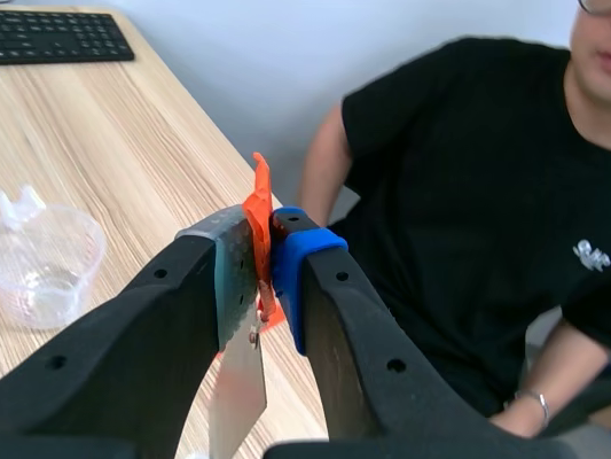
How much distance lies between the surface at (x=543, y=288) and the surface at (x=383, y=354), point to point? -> The direct distance between the surface at (x=543, y=288) and the surface at (x=383, y=354) works out to 680 millimetres.
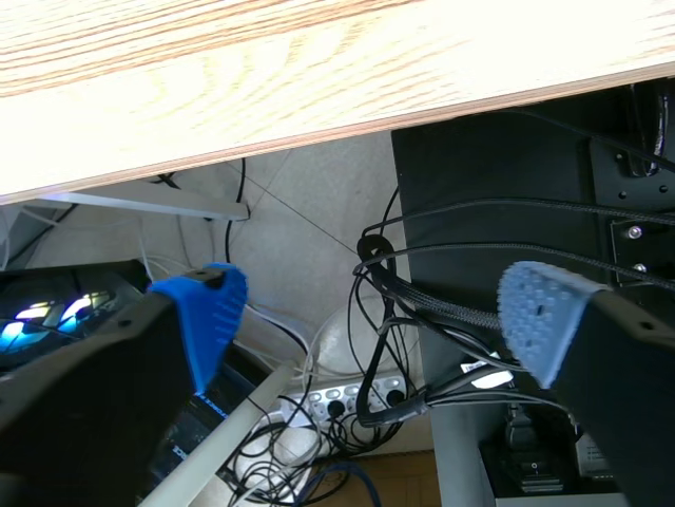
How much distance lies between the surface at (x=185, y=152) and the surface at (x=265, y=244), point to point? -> The direct distance between the surface at (x=185, y=152) and the surface at (x=265, y=244) works out to 751 millimetres.
